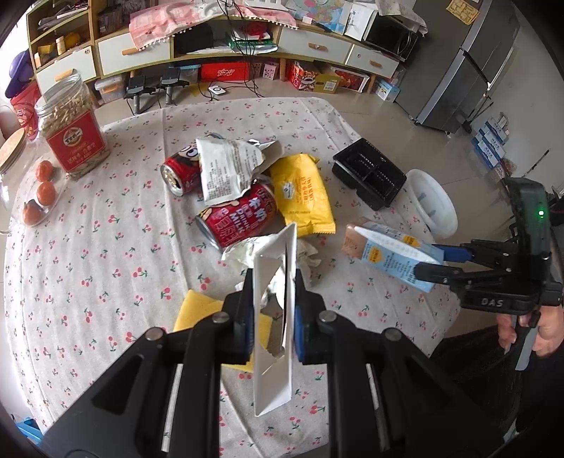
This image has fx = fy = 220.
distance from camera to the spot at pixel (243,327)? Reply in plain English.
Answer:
About 7.2 cm from the camera.
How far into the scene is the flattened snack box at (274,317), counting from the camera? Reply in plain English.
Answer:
Approximately 22.1 cm.
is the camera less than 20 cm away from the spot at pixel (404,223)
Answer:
No.
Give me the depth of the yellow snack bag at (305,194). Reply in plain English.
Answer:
Around 26.6 cm.
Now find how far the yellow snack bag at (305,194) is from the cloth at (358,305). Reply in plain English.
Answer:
About 15.7 cm apart.
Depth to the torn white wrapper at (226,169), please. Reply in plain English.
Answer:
Close to 23.3 cm.
